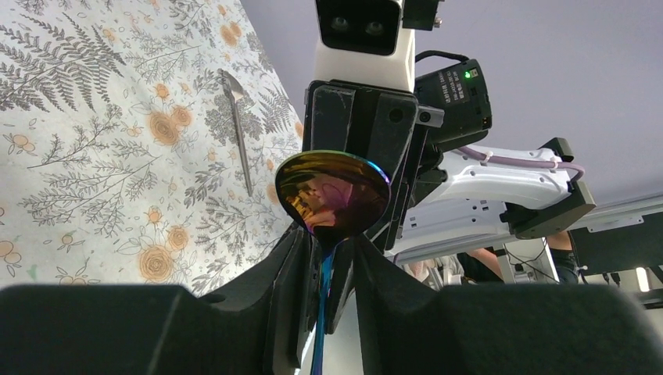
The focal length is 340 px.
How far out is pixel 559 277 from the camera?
90.7 cm

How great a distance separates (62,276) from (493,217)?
49.3 cm

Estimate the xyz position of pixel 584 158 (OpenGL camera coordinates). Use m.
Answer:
(0.549, 0.070, -0.726)

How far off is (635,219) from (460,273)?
0.848 meters

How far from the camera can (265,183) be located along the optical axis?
0.583 m

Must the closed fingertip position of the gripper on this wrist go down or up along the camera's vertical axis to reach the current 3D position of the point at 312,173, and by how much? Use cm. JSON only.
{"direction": "up", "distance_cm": 2.5}

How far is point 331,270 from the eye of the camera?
0.155 metres

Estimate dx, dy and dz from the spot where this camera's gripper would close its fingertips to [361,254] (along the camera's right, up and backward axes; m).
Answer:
(0.012, -0.002, 0.039)

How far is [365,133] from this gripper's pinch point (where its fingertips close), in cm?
6.1

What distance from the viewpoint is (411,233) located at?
51.2 centimetres

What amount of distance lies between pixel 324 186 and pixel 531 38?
0.729 meters

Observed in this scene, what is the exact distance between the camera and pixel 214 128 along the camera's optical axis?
51.2cm

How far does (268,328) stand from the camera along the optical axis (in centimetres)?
6.6

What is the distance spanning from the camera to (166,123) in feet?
1.421

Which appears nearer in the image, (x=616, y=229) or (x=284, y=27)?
(x=284, y=27)

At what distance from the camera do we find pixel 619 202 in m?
0.738

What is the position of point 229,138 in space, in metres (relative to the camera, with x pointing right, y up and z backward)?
(-0.165, 0.083, -0.534)

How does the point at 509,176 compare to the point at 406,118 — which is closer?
the point at 406,118

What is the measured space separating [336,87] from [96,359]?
0.544 feet

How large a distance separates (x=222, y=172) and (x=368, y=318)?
452 millimetres

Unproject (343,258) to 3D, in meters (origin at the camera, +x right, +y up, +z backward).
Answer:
(0.005, -0.031, -0.157)

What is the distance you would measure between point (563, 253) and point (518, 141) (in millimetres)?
389

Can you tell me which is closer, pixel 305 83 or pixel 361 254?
pixel 361 254

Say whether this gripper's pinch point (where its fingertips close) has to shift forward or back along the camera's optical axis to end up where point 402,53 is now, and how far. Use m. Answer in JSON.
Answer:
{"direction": "forward", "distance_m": 0.028}

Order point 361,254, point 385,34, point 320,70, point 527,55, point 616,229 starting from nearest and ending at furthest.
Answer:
point 361,254 → point 385,34 → point 320,70 → point 527,55 → point 616,229

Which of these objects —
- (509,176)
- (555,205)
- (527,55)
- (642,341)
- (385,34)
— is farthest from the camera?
(527,55)

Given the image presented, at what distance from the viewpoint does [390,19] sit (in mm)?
161
